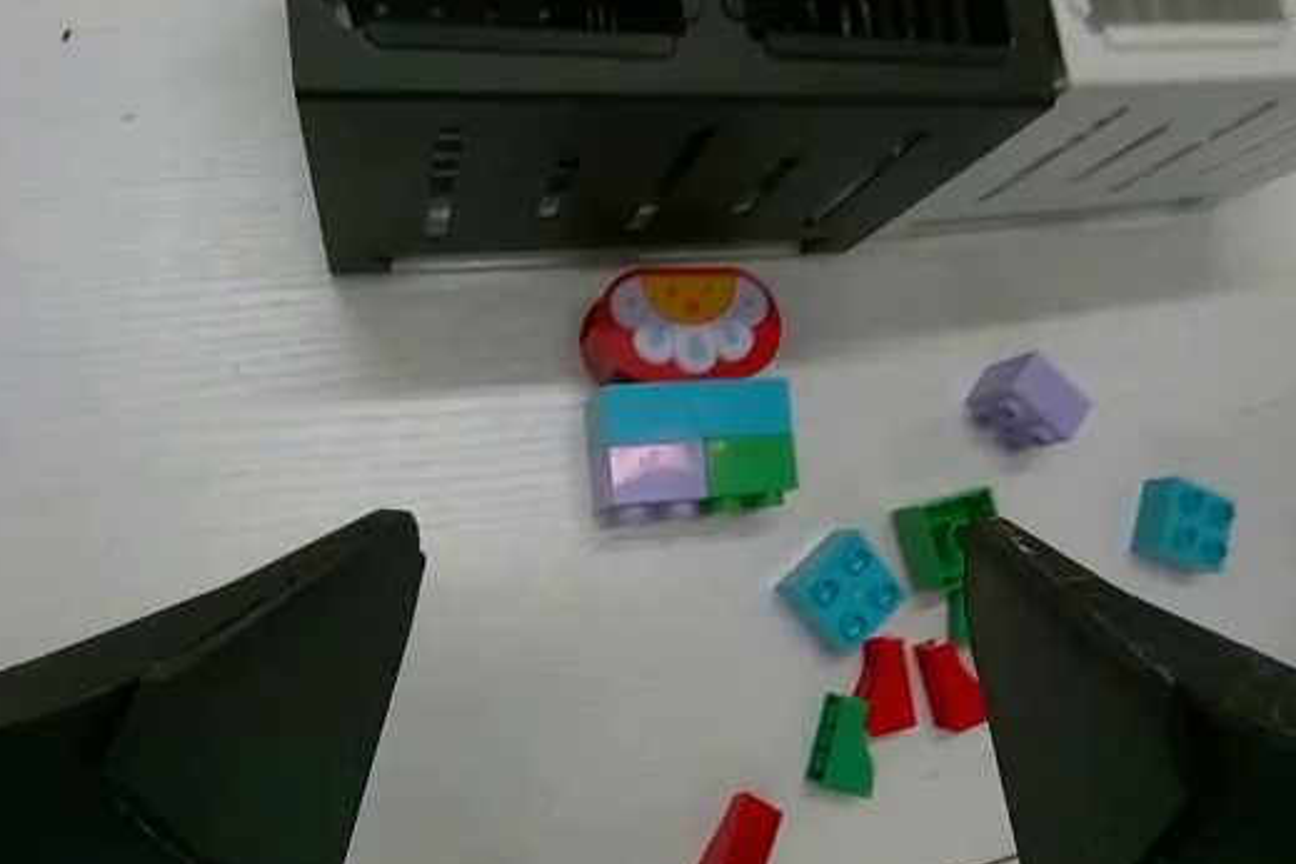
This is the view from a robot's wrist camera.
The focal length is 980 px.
<question>If the green brick at (930, 528) were nudged away from the picture's centre line, which way would it travel, right or left?</question>
<answer>right</answer>
<question>The green brick at (930, 528) would fall on which page of a book spread, left or right, if the image is printed mirrored?</question>
<answer>left</answer>
